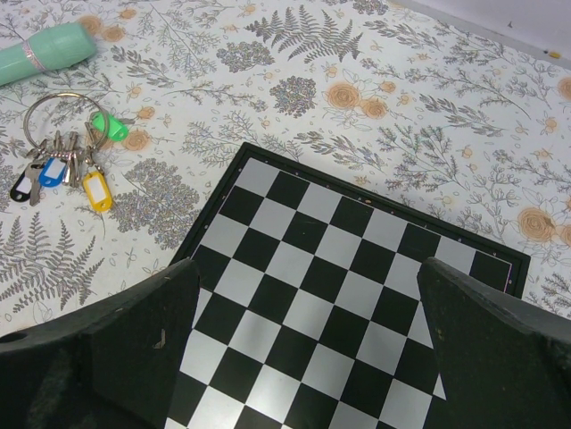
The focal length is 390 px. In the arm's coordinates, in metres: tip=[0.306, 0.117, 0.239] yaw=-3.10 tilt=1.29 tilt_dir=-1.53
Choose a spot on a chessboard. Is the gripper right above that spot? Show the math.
Chessboard: at (308, 355)
Going straight down, the gripper lands at: (311, 335)
Gap right in the image: about -0.003 m
Gap up in the image: about -0.017 m
Image right, in the arm's axes = (cos(yaw), sin(yaw)) = (cos(-3.10), sin(-3.10)) = (-0.999, -0.042)
Image up, in the arm's axes = (-sin(yaw), cos(yaw)) = (0.042, -0.999)
Move = gap right * image right + gap up * image up = -0.003 * (-0.999, -0.042) + (-0.017) * (0.042, -0.999) = (0.002, 0.017) m
New position = tip + move = (0.306, 0.117) + (0.002, 0.017) = (0.308, 0.134) m
Distance to move = sqrt(0.002^2 + 0.017^2) = 0.017 m
Lined up (within 0.02 m)? 0.017 < 0.02, so yes
